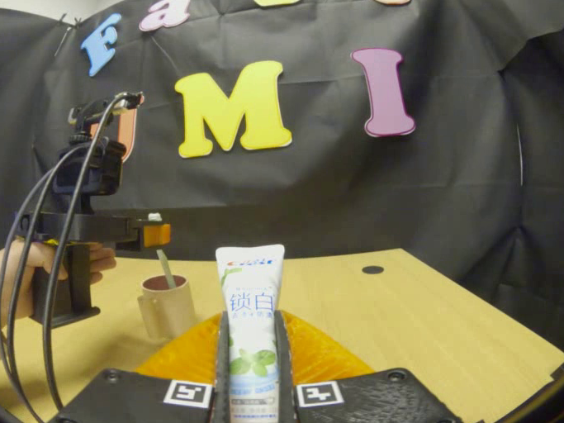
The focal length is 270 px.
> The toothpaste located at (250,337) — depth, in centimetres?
10.8 centimetres
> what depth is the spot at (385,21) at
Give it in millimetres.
595 millimetres
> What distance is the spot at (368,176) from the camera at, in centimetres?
71.1 centimetres
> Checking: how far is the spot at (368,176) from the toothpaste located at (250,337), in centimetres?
67.8 centimetres
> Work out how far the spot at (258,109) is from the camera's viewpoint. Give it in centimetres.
73.9 centimetres
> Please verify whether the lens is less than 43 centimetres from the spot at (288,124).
no
